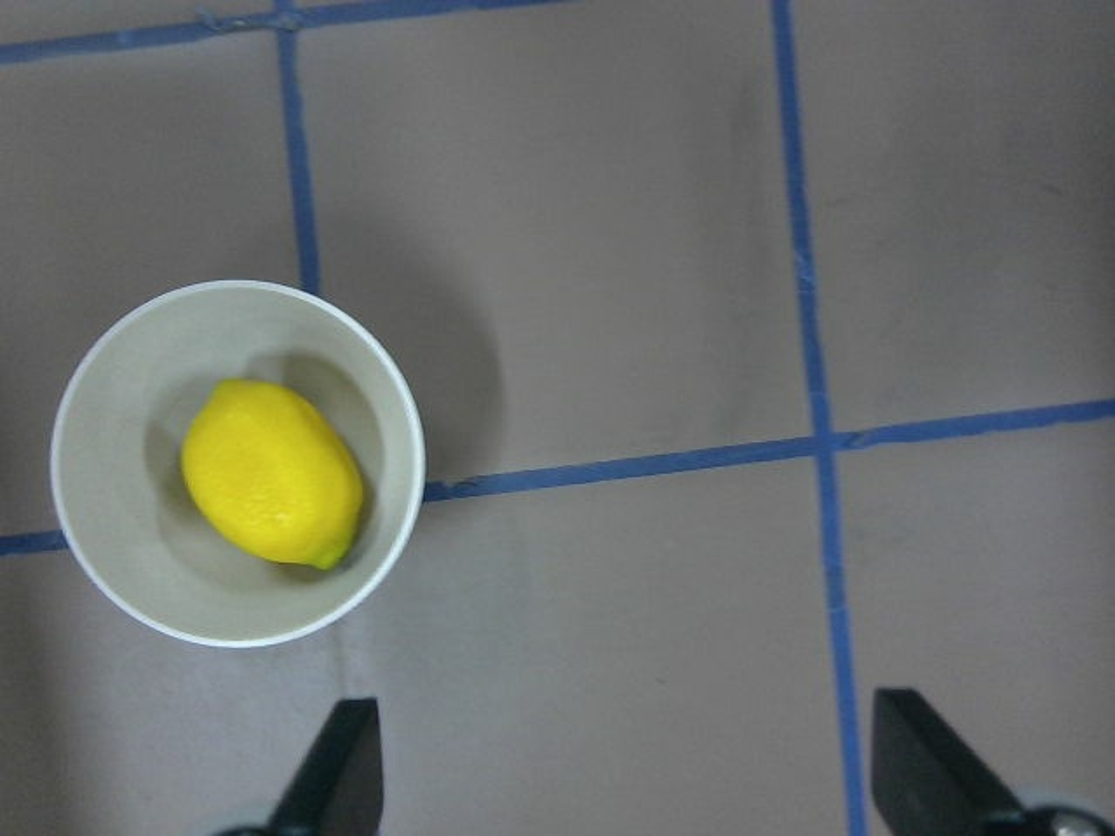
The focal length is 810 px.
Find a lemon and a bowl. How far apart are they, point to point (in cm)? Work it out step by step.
Lemon: pixel (274, 474), depth ~ 34.0 cm
Bowl: pixel (107, 558), depth ~ 33.6 cm
Offset across the image ~ 7.7 cm
Depth offset = 34.0 - 33.6 = 0.4 cm
Straight-line distance = sqrt(offset across the image**2 + depth offset**2) = sqrt(7.7**2 + 0.4**2) = 7.7 cm
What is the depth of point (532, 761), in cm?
40.7
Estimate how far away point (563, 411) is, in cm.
40.3
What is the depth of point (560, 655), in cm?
40.6
